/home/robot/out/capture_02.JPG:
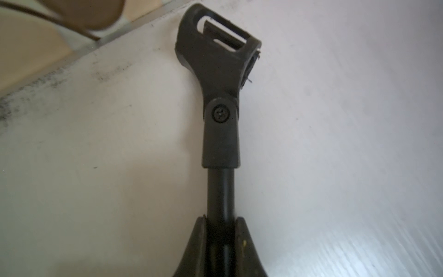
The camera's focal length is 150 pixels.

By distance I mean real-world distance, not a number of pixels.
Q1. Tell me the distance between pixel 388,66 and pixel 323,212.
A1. around 11.6cm

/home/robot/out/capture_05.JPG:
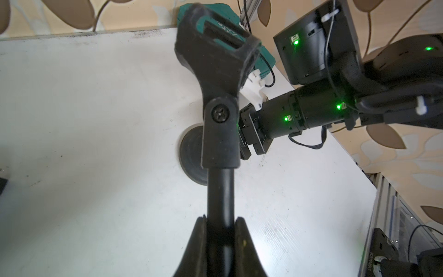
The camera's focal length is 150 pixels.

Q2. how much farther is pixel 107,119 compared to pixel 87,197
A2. around 5.0cm

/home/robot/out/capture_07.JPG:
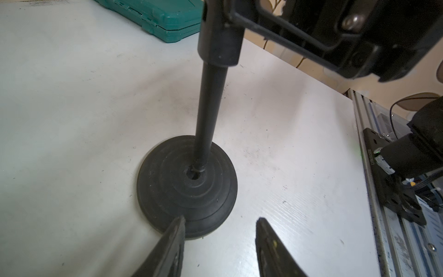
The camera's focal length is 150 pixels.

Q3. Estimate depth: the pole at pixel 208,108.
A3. around 10.7cm

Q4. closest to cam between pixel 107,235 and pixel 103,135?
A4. pixel 107,235

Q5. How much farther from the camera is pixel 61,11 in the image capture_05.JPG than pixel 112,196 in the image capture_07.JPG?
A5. 12.6cm

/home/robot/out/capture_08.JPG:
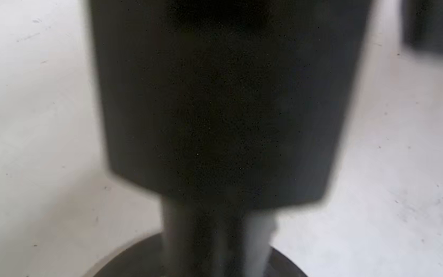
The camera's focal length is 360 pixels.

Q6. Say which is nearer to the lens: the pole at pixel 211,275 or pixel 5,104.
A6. the pole at pixel 211,275

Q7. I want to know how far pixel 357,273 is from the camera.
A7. around 16.9cm

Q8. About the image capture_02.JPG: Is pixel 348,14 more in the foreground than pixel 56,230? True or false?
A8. false

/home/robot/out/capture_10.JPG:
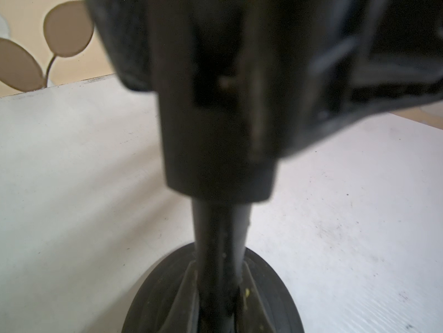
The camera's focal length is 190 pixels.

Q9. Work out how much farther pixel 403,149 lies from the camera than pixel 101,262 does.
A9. around 16.5cm

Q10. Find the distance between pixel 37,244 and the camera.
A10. around 14.7cm

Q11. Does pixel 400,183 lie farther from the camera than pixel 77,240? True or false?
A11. true

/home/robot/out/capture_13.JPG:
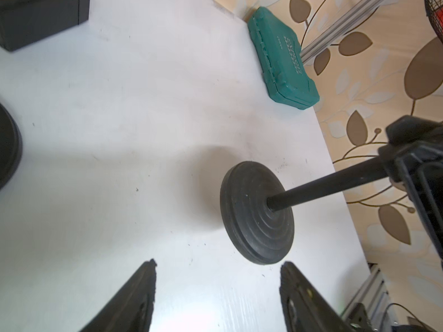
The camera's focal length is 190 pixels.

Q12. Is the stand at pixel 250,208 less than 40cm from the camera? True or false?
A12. true

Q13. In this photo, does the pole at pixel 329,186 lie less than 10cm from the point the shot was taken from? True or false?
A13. false

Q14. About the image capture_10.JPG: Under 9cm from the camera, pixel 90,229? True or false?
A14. false

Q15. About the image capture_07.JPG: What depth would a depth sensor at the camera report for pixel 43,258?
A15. around 11.8cm

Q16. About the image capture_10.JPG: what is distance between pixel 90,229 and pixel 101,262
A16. around 3.3cm

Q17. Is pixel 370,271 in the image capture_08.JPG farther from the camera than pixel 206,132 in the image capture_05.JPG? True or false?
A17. true

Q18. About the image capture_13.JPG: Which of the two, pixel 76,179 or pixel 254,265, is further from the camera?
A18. pixel 254,265

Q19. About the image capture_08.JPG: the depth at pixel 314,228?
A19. around 18.0cm

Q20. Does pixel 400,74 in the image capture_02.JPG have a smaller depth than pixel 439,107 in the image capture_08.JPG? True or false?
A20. true

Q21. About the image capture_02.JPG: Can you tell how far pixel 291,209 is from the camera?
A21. around 10.2cm

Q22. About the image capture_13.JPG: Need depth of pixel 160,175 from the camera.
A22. around 23.7cm

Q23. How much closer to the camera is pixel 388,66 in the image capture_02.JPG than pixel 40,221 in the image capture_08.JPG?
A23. 4.8cm

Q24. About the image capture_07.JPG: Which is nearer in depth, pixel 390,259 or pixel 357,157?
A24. pixel 390,259

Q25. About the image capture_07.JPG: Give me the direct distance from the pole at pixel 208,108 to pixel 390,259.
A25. around 29.3cm

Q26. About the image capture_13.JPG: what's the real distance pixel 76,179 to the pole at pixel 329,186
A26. around 24.2cm

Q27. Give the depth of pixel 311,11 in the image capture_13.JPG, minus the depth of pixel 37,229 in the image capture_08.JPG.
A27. 41.9cm

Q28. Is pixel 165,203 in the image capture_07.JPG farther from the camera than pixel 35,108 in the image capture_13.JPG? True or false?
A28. false

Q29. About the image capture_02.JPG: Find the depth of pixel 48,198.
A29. around 10.4cm

